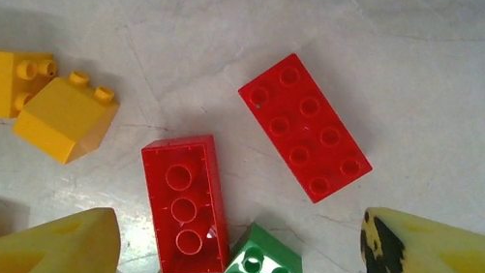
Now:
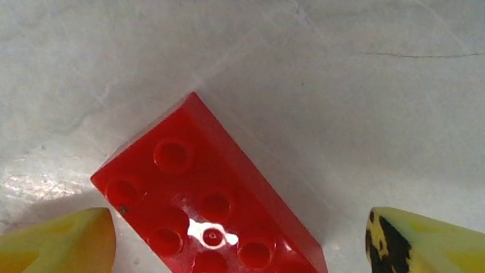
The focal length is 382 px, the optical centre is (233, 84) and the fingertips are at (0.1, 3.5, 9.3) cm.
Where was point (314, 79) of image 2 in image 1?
[366, 49]
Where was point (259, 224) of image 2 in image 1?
[332, 121]
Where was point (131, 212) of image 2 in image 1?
[261, 109]
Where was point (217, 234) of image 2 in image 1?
[308, 125]
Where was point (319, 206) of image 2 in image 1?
[365, 130]
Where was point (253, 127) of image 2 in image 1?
[328, 76]
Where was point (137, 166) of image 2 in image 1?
[269, 82]
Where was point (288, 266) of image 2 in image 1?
[348, 148]
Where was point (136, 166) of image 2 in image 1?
[268, 82]
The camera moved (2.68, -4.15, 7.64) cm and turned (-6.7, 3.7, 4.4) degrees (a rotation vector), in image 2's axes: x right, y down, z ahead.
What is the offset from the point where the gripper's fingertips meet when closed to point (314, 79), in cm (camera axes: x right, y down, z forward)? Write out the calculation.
Same point in image 1: (366, 49)
Lens distortion: small
With the camera's turn undone = (366, 49) rotated by (6.7, -3.7, -4.4) degrees = (336, -5)
Shift in y = -5 - 79 = -84 px
Pixels from centre = -5 - 84 = -89 px
Depth = (focal length * move down - pixels from centre * move ahead) / shift = (382 * (-4.15) - (-89) * 7.64) / (-84) = (-1585.3 - (-679.96)) / (-84) = -905.34 / (-84) = 10.8 cm
Right of the camera = (x - centre x) * depth / focal length = (314 - 233) * 10.8 / 382 = 2.3 cm
Down from the camera = (y - centre y) * depth / focal length = (79 - 84) * 10.8 / 382 = -0.1 cm
From the fingertips = (right, down, depth) - fingertips = (2.3, -0.1, 10.8) - (0.1, 3.5, 9.3) = (2.2, -3.6, 1.5) cm
Would closing now pinch that exact spot? no
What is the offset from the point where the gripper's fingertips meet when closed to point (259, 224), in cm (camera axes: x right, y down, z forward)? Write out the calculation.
Same point in image 1: (332, 121)
Lens distortion: small
With the camera's turn undone = (332, 121) rotated by (6.7, -3.7, -4.4) degrees = (307, 69)
Shift in y = 69 - 224 = -155 px
Pixels from centre = 69 - 84 = -15 px
Depth = (focal length * move down - pixels from centre * move ahead) / shift = (382 * (-4.15) - (-15) * 7.64) / (-155) = (-1585.3 - (-114.6)) / (-155) = -1470.7 / (-155) = 9.5 cm
Right of the camera = (x - centre x) * depth / focal length = (259 - 233) * 9.5 / 382 = 0.6 cm
Down from the camera = (y - centre y) * depth / focal length = (224 - 84) * 9.5 / 382 = 3.5 cm
From the fingertips = (right, down, depth) - fingertips = (0.6, 3.5, 9.5) - (0.1, 3.5, 9.3) = (0.5, 0.0, 0.2) cm
Would closing now pinch that exact spot? yes
